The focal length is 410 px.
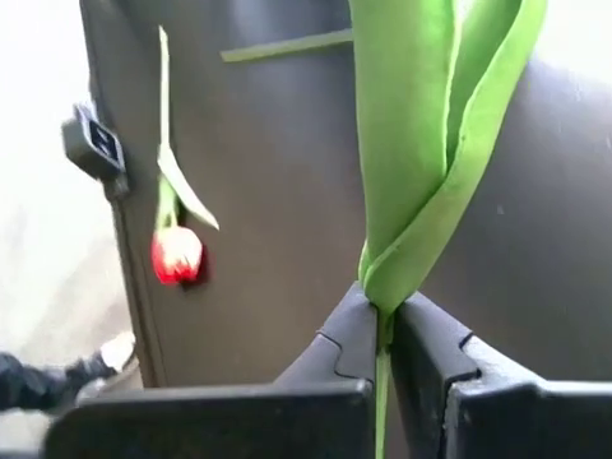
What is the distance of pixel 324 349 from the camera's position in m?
0.069

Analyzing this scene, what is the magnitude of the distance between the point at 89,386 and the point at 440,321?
4.163ft

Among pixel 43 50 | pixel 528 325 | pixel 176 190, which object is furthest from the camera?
pixel 43 50

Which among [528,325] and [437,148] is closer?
[437,148]

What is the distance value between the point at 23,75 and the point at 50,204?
756 mm

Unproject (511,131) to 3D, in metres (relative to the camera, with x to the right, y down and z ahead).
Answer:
(0.184, -0.087, 0.351)

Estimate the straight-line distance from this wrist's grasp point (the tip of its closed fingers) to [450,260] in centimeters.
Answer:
22.4

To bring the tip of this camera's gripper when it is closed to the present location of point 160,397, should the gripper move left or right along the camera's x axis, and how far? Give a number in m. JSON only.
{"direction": "left", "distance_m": 0.035}

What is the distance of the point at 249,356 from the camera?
1.036ft

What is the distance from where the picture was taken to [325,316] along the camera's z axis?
31.6 centimetres

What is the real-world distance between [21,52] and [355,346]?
8.118 feet

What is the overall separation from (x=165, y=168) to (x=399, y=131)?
356 mm

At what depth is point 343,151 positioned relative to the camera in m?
0.381

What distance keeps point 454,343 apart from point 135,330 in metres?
0.325

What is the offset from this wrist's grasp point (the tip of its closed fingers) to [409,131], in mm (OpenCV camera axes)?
(-3, -37, -30)

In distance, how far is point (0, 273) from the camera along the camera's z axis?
1481 mm

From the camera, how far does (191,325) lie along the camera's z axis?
0.337 m

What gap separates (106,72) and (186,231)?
263mm

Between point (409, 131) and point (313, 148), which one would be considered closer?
point (409, 131)

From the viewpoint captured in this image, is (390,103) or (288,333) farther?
(288,333)

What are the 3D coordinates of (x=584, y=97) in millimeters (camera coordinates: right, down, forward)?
(254, -121, 349)

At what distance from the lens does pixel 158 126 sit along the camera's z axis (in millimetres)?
445

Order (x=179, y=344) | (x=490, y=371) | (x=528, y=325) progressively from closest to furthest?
(x=490, y=371) < (x=528, y=325) < (x=179, y=344)

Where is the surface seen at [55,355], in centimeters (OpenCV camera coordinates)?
(-73.1, 36.9, 129.6)

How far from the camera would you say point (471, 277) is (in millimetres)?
303

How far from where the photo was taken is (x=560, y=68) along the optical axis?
36.9 cm

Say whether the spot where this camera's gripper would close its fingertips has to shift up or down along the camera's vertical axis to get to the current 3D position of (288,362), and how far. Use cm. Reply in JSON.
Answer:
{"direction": "down", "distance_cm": 7.9}
